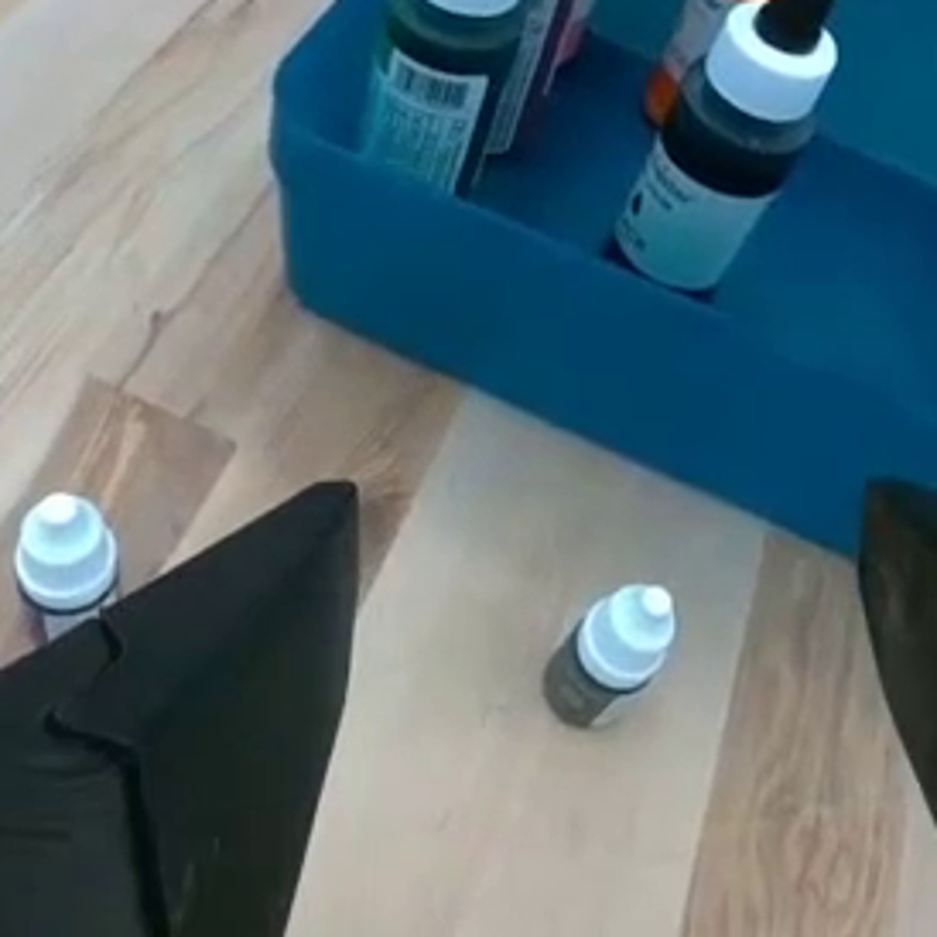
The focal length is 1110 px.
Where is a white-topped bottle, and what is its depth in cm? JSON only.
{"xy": [613, 654], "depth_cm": 22.9}
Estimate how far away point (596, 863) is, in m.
0.234
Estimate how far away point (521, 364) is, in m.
0.284
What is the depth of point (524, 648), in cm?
26.0
